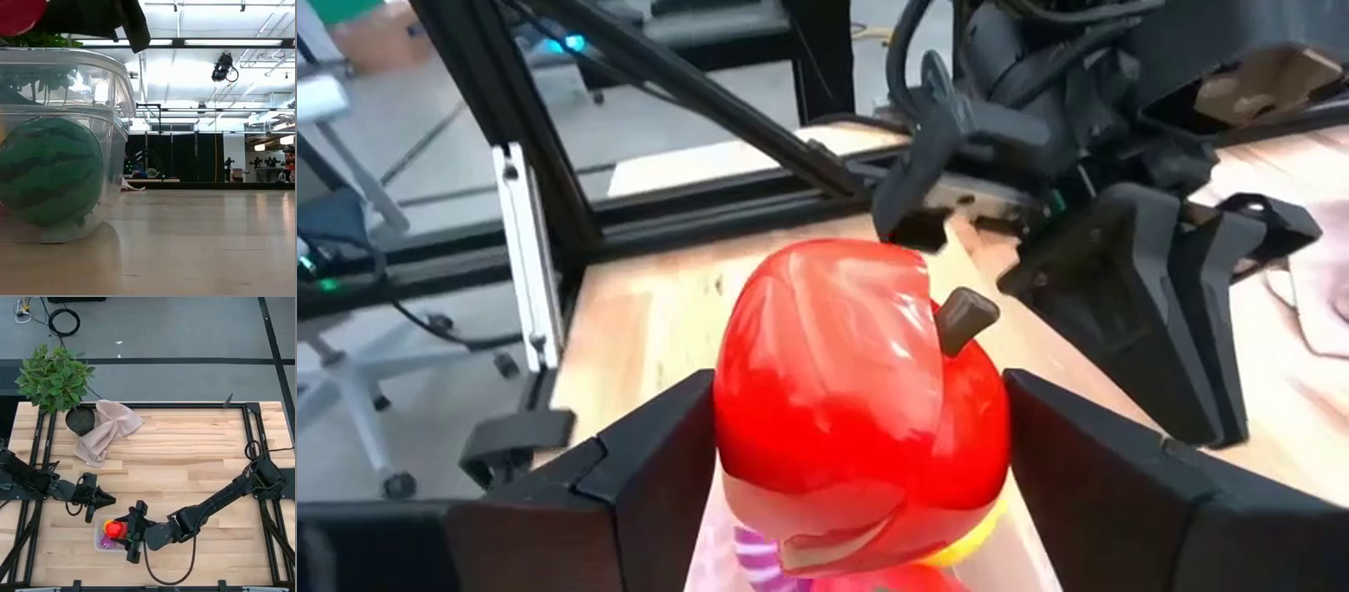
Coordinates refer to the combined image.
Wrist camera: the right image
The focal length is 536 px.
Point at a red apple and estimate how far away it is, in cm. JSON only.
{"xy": [856, 395], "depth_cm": 8.2}
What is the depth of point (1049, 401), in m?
0.090
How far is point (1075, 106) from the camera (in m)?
0.187
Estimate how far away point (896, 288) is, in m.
0.090
